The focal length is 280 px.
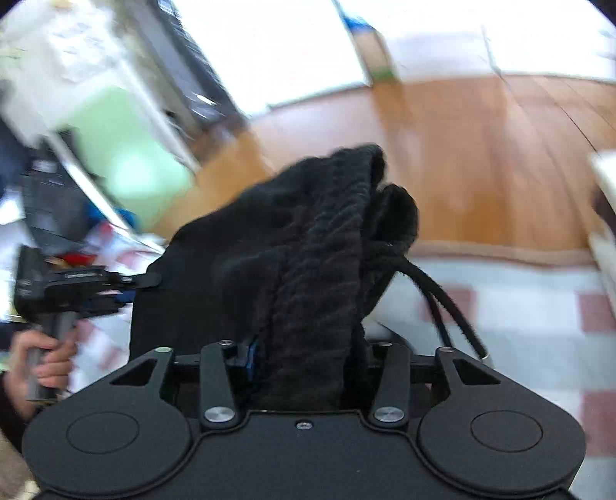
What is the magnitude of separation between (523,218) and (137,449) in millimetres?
465

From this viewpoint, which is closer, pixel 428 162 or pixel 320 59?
pixel 428 162

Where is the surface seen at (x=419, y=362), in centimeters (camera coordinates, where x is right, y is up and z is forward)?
(4.0, -3.1, 8.6)

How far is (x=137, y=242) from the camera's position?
0.75 meters

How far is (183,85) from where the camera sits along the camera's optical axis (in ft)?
6.28

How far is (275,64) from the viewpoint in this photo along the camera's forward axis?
4.276 ft

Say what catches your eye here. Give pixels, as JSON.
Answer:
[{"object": "black drawstring", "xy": [454, 308]}, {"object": "garment", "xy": [293, 231]}]

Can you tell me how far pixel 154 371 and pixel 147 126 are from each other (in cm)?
122.3

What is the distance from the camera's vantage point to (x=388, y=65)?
1.03 meters

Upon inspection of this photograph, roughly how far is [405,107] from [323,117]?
0.33m

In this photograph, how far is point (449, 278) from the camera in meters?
0.32

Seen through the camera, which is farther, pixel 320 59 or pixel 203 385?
pixel 320 59

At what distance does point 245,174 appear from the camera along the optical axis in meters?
0.86

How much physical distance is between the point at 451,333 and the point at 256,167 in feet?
2.55

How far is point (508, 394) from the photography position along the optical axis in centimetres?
5.4

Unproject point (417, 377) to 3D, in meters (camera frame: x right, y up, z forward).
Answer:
(0.040, -0.037, 0.085)

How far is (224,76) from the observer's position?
153.1cm

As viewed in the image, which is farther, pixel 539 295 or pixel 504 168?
pixel 504 168
